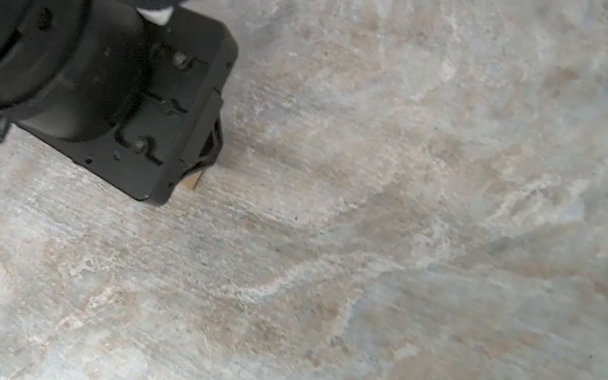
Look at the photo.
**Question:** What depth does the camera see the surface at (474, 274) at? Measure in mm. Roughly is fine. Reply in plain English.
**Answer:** It's about 245 mm away.

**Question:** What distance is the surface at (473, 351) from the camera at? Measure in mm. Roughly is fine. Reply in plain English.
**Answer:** The camera is 235 mm from the surface at (473, 351).

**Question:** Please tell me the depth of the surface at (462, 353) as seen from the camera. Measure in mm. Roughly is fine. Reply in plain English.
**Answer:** Somewhere near 235 mm.

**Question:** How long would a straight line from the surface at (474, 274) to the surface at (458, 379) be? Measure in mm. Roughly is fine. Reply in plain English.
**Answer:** 47 mm

